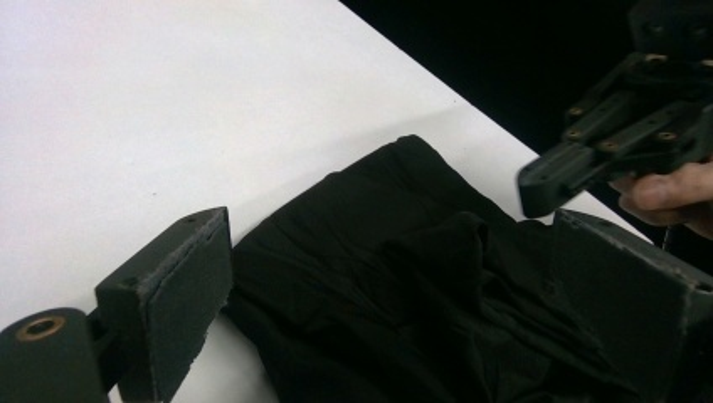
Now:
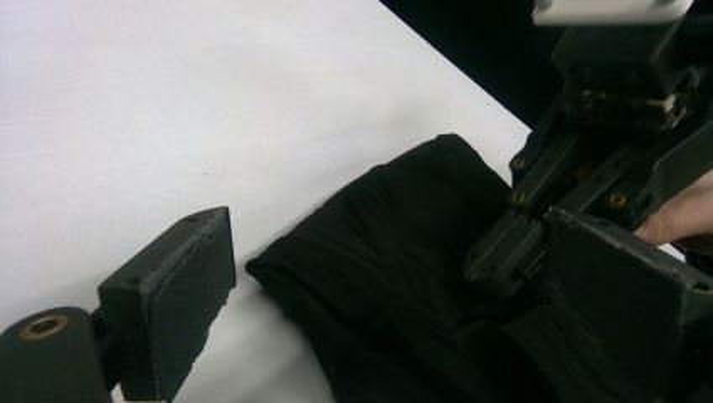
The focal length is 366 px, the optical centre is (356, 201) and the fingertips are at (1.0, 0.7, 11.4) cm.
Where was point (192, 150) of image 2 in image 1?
[141, 171]
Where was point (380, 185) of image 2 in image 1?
[333, 192]
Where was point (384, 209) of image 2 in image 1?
[337, 216]
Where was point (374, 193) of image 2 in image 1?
[324, 200]
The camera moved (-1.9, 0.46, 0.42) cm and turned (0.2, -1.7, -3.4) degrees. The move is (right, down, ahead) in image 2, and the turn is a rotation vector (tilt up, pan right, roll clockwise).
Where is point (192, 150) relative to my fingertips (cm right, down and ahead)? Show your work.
In image 1: (141, 171)
Lens distortion: small
Corrected for the turn = (141, 171) rotated by (-0.2, 1.7, 3.4) degrees = (157, 161)
Shift in x = 157 - 192 = -35 px
Pixels from centre = 157 - 356 = -199 px
Depth = (focal length · move right - pixels from centre · move ahead) / shift = (366 · (-1.9) - (-199) · 0.42) / (-35) = (-695.4 - (-83.58)) / (-35) = -611.82 / (-35) = 17.5 cm
Right of the camera = (x - centre x) · depth / focal length = (192 - 356) · 17.5 / 366 = -7.8 cm
Down from the camera = (y - centre y) · depth / focal length = (150 - 201) · 17.5 / 366 = -2.4 cm
From the fingertips = (right, down, depth) - fingertips = (-7.8, -2.4, 17.5) - (1.0, 0.7, 11.4) = (-8.8, -3.1, 6.1) cm
Would the fingertips close on that exact spot? no
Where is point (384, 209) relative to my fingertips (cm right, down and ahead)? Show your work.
In image 1: (337, 216)
Lens distortion: small
Corrected for the turn = (337, 216) rotated by (-0.2, 1.7, 3.4) degrees = (347, 216)
Shift in x = 347 - 384 = -37 px
Pixels from centre = 347 - 356 = -9 px
Depth = (focal length · move right - pixels from centre · move ahead) / shift = (366 · (-1.9) - (-9) · 0.42) / (-37) = (-695.4 - (-3.78)) / (-37) = -691.62 / (-37) = 18.7 cm
Right of the camera = (x - centre x) · depth / focal length = (384 - 356) · 18.7 / 366 = 1.4 cm
Down from the camera = (y - centre y) · depth / focal length = (209 - 201) · 18.7 / 366 = 0.4 cm
From the fingertips = (right, down, depth) - fingertips = (1.4, 0.4, 18.7) - (1.0, 0.7, 11.4) = (0.4, -0.3, 7.3) cm
Would the fingertips close on that exact spot? no
